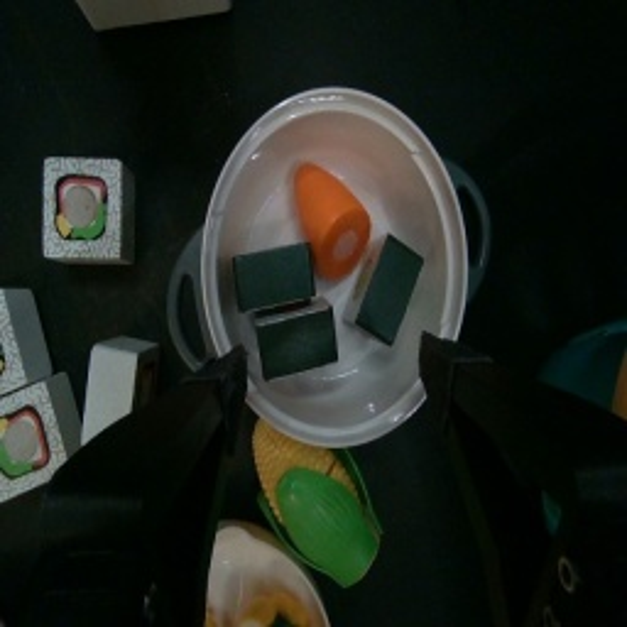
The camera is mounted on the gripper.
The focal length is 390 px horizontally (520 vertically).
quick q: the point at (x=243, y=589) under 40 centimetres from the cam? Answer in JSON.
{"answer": true}
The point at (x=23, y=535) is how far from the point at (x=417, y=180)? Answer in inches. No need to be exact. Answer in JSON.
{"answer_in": 10}
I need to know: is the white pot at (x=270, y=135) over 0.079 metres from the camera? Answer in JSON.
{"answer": true}
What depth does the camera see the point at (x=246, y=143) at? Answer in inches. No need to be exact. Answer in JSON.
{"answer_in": 6}
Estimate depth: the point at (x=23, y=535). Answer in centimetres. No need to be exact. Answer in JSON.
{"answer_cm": 20}
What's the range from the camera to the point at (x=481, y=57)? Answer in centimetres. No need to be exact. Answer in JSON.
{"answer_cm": 23}
